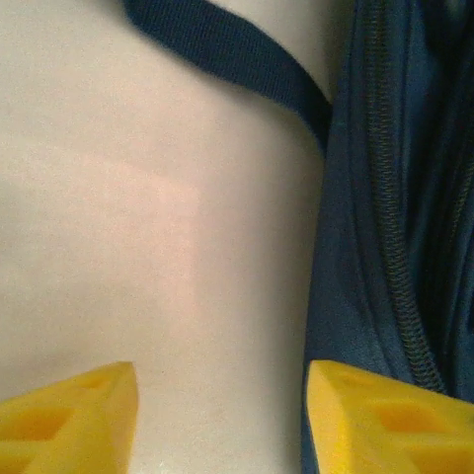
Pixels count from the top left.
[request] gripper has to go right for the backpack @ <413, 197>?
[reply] yes
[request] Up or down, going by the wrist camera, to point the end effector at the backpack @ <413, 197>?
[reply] up
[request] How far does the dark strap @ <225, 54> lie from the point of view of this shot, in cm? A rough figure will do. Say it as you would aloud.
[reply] twelve centimetres
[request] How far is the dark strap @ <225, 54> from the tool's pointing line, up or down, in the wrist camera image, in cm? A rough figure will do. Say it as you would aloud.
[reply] seven centimetres up
